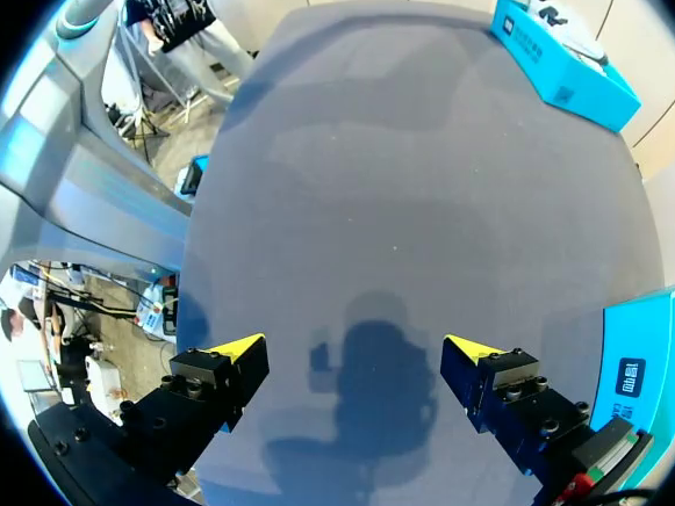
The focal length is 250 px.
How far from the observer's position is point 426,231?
271 mm

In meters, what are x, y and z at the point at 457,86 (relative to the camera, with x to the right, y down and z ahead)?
(0.207, -0.299, 0.322)

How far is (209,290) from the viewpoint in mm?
302

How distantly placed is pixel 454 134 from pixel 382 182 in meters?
0.142

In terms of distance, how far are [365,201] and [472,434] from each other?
0.324 m

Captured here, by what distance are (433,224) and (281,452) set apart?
0.350 meters

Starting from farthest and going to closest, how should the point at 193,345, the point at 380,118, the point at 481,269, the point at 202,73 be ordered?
the point at 202,73, the point at 380,118, the point at 193,345, the point at 481,269

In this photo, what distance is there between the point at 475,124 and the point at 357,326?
34.1 cm

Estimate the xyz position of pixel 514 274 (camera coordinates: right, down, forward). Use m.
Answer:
(0.212, 0.027, 0.238)

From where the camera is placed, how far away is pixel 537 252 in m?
0.237

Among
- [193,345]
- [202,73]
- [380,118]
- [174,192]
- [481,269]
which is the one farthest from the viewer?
[202,73]

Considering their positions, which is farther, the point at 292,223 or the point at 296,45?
the point at 296,45

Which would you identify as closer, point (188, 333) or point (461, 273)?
point (461, 273)

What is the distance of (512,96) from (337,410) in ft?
1.913

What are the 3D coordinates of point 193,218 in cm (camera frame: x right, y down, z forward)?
(-23.0, -5.3, 33.9)

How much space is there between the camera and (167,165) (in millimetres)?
1507

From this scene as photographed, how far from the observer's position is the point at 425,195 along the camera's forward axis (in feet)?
0.927

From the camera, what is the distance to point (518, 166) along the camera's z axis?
269 mm

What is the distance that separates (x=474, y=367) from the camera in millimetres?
71

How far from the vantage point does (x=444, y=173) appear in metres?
0.286

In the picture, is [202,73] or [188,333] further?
[202,73]

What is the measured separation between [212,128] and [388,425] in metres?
1.956

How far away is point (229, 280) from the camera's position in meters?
0.301
